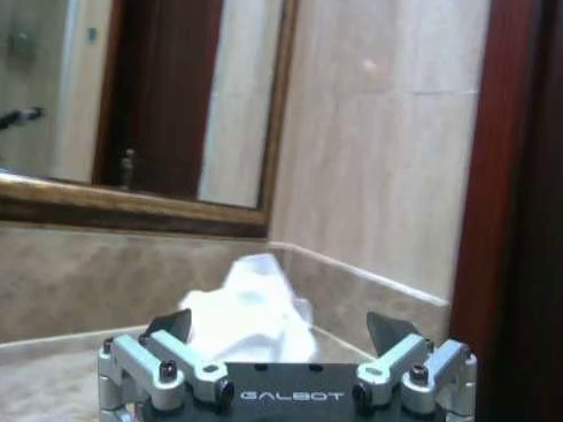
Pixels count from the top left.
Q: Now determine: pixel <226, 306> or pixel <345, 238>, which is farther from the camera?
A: pixel <345, 238>
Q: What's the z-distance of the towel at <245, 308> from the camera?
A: 500 mm or so.
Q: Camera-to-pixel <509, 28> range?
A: That's 633 mm.
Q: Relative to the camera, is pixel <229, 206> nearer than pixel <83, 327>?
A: Nope.
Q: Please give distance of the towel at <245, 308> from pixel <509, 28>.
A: It's about 550 mm.
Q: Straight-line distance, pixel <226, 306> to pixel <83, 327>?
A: I'd say 237 mm.
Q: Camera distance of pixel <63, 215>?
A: Pixel <63, 215> sits about 516 mm away.
